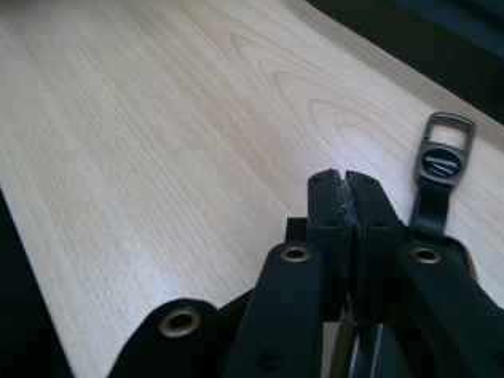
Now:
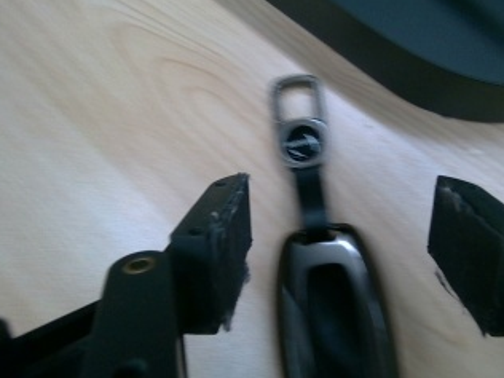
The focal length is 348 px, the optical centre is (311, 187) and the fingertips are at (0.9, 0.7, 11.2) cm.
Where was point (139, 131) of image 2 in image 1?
[289, 153]
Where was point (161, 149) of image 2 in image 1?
[309, 169]
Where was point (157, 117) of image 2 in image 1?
[307, 143]
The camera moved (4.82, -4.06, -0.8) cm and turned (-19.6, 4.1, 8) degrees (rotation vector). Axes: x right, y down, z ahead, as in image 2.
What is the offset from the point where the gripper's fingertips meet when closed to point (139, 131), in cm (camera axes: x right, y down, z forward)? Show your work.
Match in image 1: (289, 153)
Lens distortion: small
Corrected for the turn = (289, 153) rotated by (19.6, -4.1, -8) degrees = (246, 29)
Parallax in x = 246 - 139 = 107 px
Pixels from centre = 246 - 311 = -65 px
Depth = (focal length * move right - pixels from centre * move ahead) / parallax = (348 * 4.82 - (-65) * (-0.8)) / 107 = (1677.36 - 52) / 107 = 1625.36 / 107 = 15.2 cm
Right of the camera = (x - centre x) * depth / focal length = (139 - 311) * 15.2 / 348 = -7.5 cm
Down from the camera = (y - centre y) * depth / focal length = (131 - 187) * 15.2 / 348 = -2.4 cm
Offset = (right, down, depth) - fingertips = (-7.5, -2.4, 15.2) - (0.9, 0.7, 11.2) = (-8.4, -3.1, 4.0) cm
Would closing now pinch that exact spot? no
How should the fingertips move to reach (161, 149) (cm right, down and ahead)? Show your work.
Match in image 1: (309, 169)
Lens distortion: small
Corrected for the turn = (309, 169) rotated by (19.6, -4.1, -8) degrees = (271, 45)
Parallax in x = 271 - 161 = 110 px
Pixels from centre = 271 - 311 = -40 px
Depth = (focal length * move right - pixels from centre * move ahead) / parallax = (348 * 4.82 - (-40) * (-0.8)) / 110 = (1677.36 - 32) / 110 = 1645.36 / 110 = 15.0 cm
Right of the camera = (x - centre x) * depth / focal length = (161 - 311) * 15.0 / 348 = -6.5 cm
Down from the camera = (y - centre y) * depth / focal length = (149 - 187) * 15.0 / 348 = -1.6 cm
Offset = (right, down, depth) - fingertips = (-6.5, -1.6, 15.0) - (0.9, 0.7, 11.2) = (-7.4, -2.3, 3.8) cm
Would closing now pinch that exact spot? no
